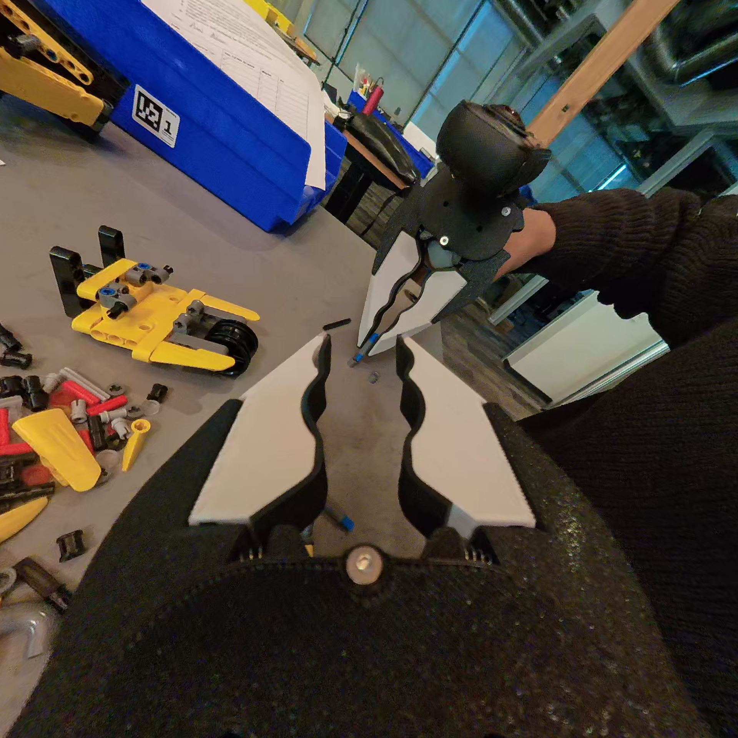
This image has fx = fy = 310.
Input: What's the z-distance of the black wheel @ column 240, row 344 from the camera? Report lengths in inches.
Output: 7.3 in
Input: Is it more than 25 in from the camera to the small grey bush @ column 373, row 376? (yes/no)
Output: no
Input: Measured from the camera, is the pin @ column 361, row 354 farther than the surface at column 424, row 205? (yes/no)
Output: yes
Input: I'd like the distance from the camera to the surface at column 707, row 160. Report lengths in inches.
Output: 120.9 in
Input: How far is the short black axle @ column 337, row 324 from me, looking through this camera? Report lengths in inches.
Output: 12.3 in
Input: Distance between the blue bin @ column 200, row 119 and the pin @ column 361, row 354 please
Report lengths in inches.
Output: 10.4 in
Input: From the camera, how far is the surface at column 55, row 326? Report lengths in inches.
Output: 6.2 in
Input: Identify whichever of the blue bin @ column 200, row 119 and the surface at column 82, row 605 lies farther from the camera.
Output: the blue bin @ column 200, row 119
